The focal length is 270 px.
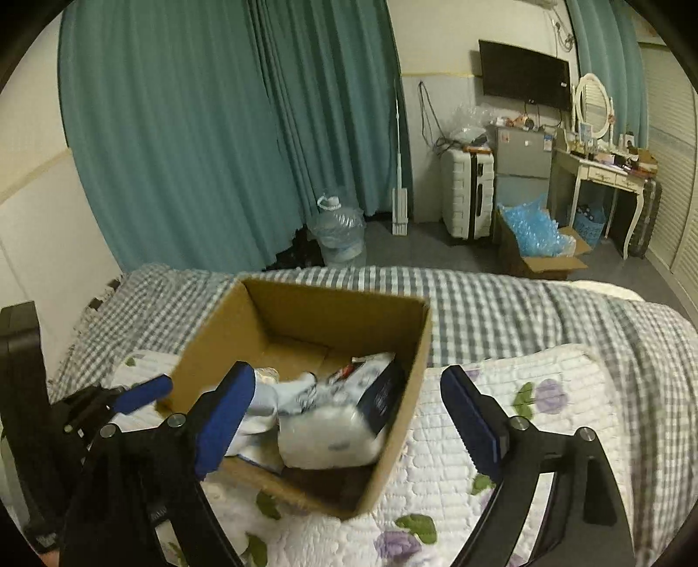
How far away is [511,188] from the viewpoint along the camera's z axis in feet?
4.35

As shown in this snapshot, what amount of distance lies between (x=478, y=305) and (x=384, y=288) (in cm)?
14.2

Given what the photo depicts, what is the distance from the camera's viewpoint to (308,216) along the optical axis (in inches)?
84.92

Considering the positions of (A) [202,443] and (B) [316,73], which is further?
(B) [316,73]

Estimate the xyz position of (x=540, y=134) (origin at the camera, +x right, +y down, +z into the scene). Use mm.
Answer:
(1141, -936, 1080)

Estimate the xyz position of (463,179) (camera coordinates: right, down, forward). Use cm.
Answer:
(66.9, -65.9, 137.1)

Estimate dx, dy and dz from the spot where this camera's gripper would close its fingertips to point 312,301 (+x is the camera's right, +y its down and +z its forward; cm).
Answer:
(-3.9, -2.7, 15.2)

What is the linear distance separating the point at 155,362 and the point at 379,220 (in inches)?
78.84

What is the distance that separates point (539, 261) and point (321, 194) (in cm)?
165.0

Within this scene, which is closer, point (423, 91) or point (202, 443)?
point (202, 443)

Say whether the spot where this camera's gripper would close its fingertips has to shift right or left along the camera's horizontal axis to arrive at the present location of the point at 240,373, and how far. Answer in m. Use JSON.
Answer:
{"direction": "left", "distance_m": 0.046}

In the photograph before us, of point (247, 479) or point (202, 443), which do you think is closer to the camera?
point (202, 443)

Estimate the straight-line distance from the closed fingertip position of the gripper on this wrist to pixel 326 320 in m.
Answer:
0.17

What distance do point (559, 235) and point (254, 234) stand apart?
5.669 feet

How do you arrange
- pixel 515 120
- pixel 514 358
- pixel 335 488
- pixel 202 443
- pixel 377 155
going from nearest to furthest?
pixel 202 443, pixel 335 488, pixel 514 358, pixel 515 120, pixel 377 155

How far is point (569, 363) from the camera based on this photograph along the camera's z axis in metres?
0.24

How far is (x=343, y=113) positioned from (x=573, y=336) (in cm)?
197.1

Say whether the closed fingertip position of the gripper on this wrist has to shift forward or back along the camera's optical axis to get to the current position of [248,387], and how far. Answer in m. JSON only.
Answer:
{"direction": "back", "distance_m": 0.023}

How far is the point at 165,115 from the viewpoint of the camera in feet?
2.44

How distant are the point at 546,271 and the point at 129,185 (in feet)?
6.05

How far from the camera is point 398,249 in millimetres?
1773

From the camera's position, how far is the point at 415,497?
0.20m

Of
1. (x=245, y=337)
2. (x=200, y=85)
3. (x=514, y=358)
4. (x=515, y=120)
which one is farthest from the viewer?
(x=515, y=120)

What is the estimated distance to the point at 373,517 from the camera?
0.20 meters

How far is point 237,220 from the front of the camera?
135.0cm

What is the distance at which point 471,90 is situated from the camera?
4.211 ft

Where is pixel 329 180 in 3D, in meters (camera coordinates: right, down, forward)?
(-0.151, -0.884, 1.985)
